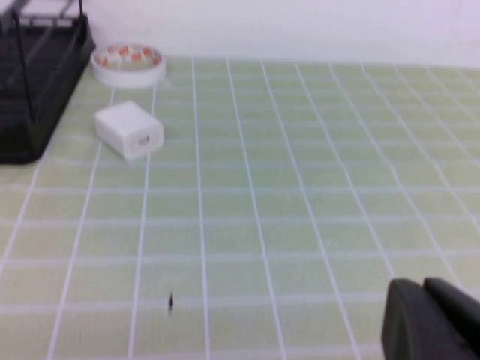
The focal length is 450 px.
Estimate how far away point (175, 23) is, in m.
0.640
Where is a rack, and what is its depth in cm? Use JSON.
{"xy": [46, 50], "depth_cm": 56.8}
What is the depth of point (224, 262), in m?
0.352
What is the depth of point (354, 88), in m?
0.613
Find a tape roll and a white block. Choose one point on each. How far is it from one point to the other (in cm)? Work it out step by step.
Tape roll: pixel (122, 65), depth ≈ 60.1 cm
White block: pixel (125, 127), depth ≈ 43.7 cm
Offset across the image ≈ 11.2 cm
Depth offset = 60.1 − 43.7 = 16.4 cm
Distance = √(offset across the image² + depth offset²) = √(11.2² + 16.4²) = 19.9 cm
